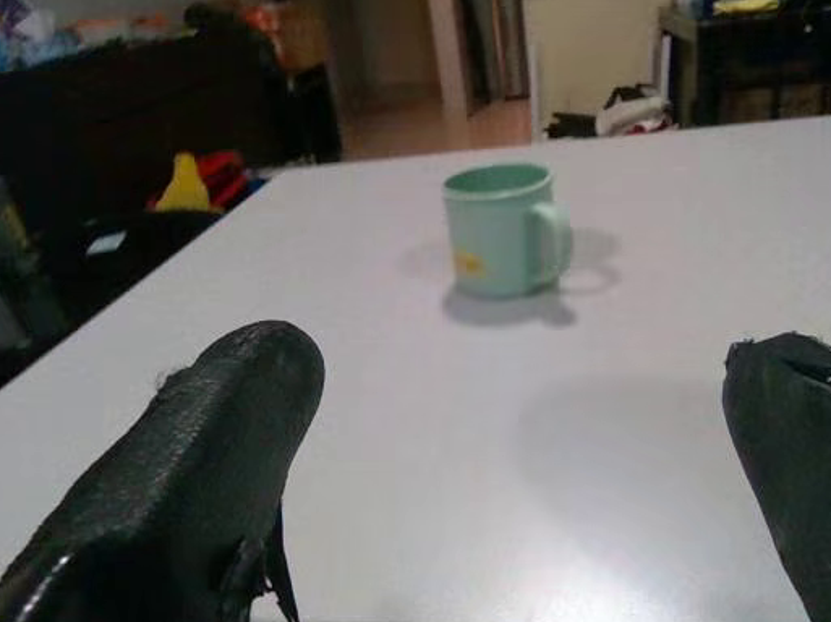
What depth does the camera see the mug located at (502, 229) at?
The mug located at (502, 229) sits about 42.3 cm away.

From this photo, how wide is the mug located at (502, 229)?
I'd say 8.1 cm.

